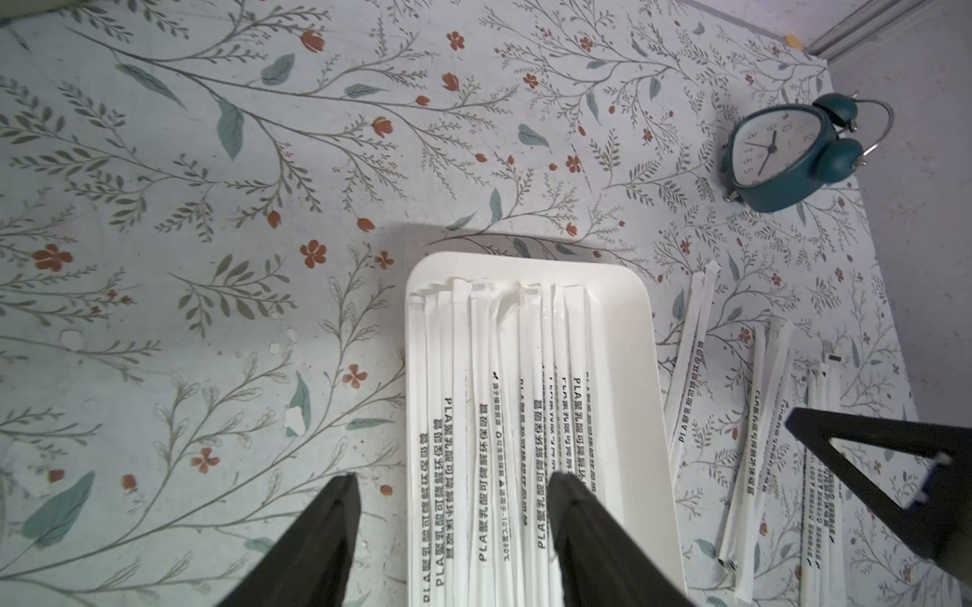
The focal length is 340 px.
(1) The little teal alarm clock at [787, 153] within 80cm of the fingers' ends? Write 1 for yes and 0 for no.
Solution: 1
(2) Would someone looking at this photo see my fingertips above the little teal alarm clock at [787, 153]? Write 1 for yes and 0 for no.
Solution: 0
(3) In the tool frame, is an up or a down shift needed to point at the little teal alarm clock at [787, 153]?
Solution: up
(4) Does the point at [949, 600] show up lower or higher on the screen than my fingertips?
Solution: lower
